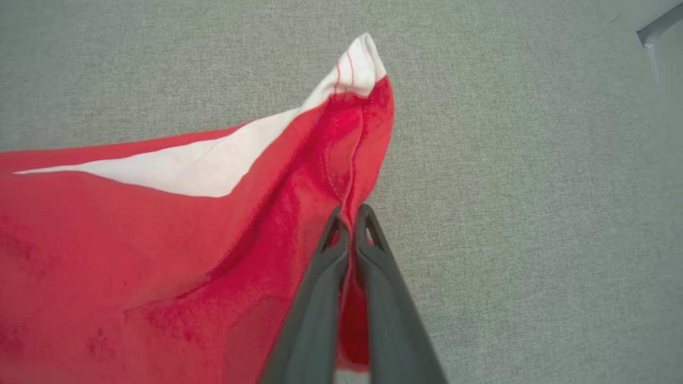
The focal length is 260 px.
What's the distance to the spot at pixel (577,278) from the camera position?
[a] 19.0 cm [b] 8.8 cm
[a]
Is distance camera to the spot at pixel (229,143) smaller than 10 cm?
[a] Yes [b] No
[b]
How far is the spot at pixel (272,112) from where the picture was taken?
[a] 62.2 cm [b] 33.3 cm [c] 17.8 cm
[c]
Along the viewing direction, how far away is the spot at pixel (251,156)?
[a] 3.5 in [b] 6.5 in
[b]
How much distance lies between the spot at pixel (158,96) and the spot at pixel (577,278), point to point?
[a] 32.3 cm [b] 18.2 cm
[a]
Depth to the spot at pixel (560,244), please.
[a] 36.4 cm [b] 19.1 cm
[b]
